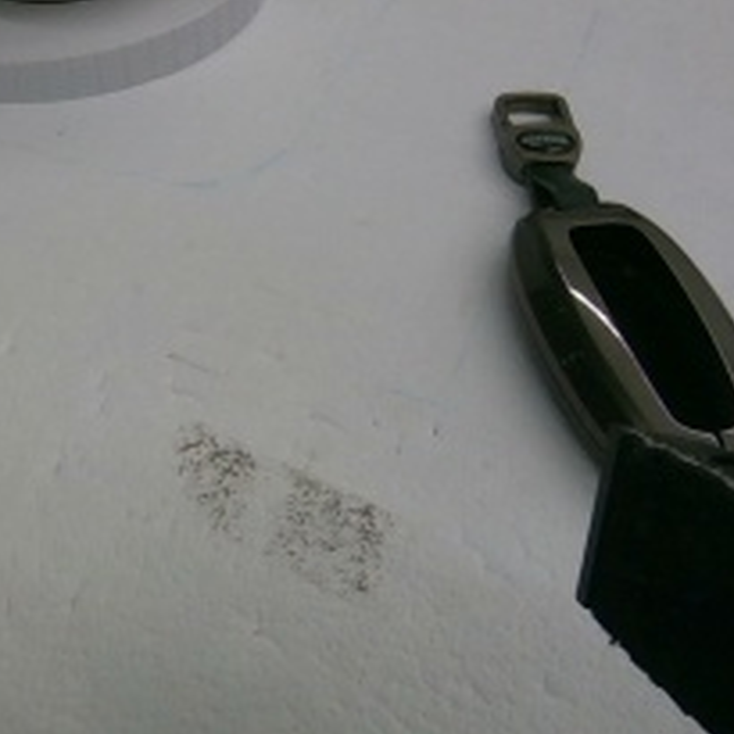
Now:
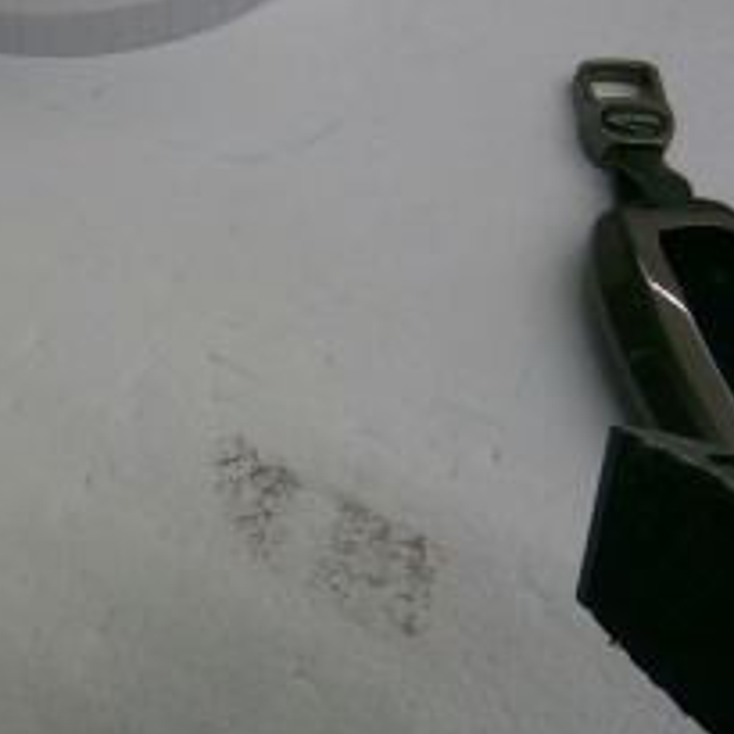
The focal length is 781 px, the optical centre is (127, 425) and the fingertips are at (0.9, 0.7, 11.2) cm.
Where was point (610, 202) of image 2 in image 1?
[527, 209]
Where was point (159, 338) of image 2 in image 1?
[122, 341]
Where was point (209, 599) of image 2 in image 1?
[173, 569]
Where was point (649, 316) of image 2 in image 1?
[572, 319]
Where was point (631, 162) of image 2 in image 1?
[545, 176]
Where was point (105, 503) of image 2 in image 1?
[74, 487]
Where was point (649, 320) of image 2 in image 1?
[573, 322]
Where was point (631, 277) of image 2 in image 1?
[551, 282]
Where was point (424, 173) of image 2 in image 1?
[361, 192]
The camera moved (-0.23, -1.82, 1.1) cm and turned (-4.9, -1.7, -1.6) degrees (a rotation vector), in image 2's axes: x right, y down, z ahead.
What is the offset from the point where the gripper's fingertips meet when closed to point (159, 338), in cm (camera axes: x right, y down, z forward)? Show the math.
In image 1: (122, 341)
Lens distortion: small
Without the rotation = (122, 341) rotated by (4.9, 1.7, 1.6) degrees = (149, 273)
Shift in y = 273 - 338 = -65 px
Pixels from centre = 273 - 425 = -152 px
Depth = (focal length * move down - pixels from centre * move ahead) / shift = (781 * (-1.82) - (-152) * 1.1) / (-65) = (-1421.42 - (-167.2)) / (-65) = -1254.22 / (-65) = 19.3 cm
Right of the camera = (x - centre x) * depth / focal length = (159 - 127) * 19.3 / 781 = 0.8 cm
Down from the camera = (y - centre y) * depth / focal length = (338 - 425) * 19.3 / 781 = -2.1 cm
Offset = (right, down, depth) - fingertips = (0.8, -2.1, 19.3) - (0.9, 0.7, 11.2) = (-0.1, -2.8, 8.1) cm
If I closed now, would that point be between the fingertips? no
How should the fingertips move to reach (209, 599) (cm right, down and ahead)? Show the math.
In image 1: (173, 569)
Lens distortion: small
Without the rotation = (173, 569) rotated by (4.9, 1.7, 1.6) degrees = (193, 503)
Shift in y = 503 - 599 = -96 px
Pixels from centre = 503 - 425 = 78 px
Depth = (focal length * move down - pixels from centre * move ahead) / shift = (781 * (-1.82) - 78 * 1.1) / (-96) = (-1421.42 - 85.8) / (-96) = -1507.22 / (-96) = 15.7 cm
Right of the camera = (x - centre x) * depth / focal length = (209 - 127) * 15.7 / 781 = 1.6 cm
Down from the camera = (y - centre y) * depth / focal length = (599 - 425) * 15.7 / 781 = 3.5 cm
Offset = (right, down, depth) - fingertips = (1.6, 3.5, 15.7) - (0.9, 0.7, 11.2) = (0.7, 2.8, 4.5) cm
If I closed now, would that point be between the fingertips? no
